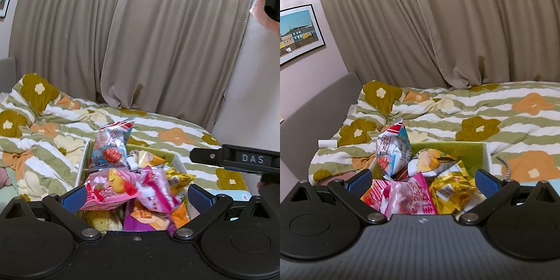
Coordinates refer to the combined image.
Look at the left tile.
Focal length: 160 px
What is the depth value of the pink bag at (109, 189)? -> 0.227 meters
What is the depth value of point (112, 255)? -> 0.046 meters
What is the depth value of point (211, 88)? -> 1.438 meters
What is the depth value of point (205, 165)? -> 0.975 meters
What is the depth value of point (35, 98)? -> 0.886 meters
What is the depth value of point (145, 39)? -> 1.123 meters
